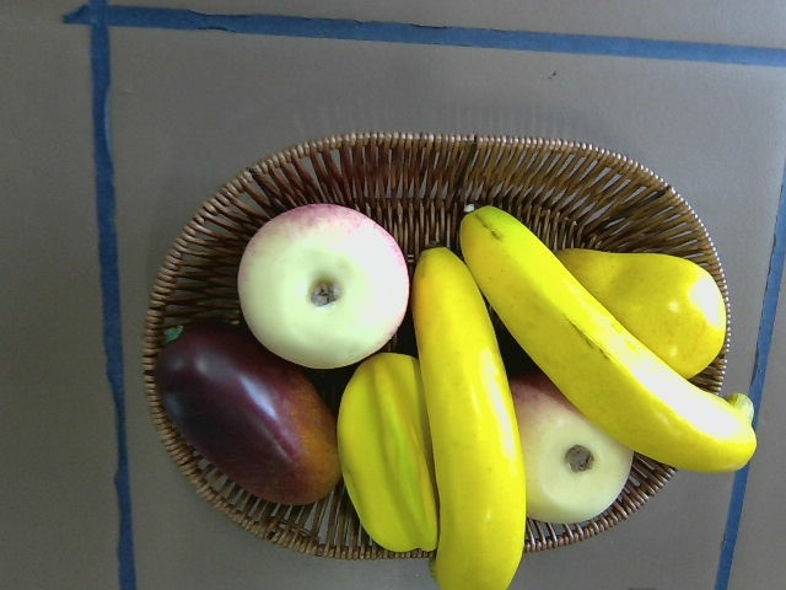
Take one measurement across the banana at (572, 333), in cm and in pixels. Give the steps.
Actual span ≈ 16.7 cm
Endpoints: (461, 247), (743, 465)
Span in the image = √((743 − 461)² + (465 − 247)²) = 356 px
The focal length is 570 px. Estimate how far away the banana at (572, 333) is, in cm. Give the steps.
Distance = focal length × actual span / span in the image = 570 × 16.7 / 356 = 26.7 cm
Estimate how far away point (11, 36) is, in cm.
28.3
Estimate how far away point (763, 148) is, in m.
0.34
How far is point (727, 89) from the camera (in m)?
0.33
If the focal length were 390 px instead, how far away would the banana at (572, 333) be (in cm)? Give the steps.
Distance = focal length × actual span / span in the image = 390 × 16.7 / 356 = 18.3 cm
